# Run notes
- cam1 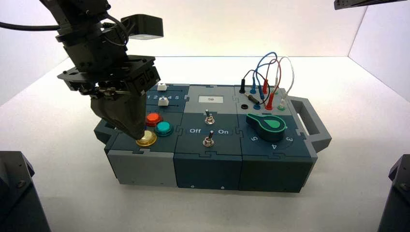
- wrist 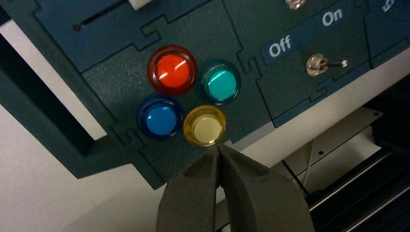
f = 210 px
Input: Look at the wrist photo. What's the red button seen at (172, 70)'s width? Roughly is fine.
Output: approx. 32 millimeters
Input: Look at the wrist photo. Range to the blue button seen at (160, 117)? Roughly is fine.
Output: approx. 143 millimeters
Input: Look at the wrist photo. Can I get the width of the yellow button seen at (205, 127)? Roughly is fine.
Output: approx. 33 millimeters
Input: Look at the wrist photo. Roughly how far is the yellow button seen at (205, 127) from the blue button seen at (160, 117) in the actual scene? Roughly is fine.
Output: approx. 32 millimeters
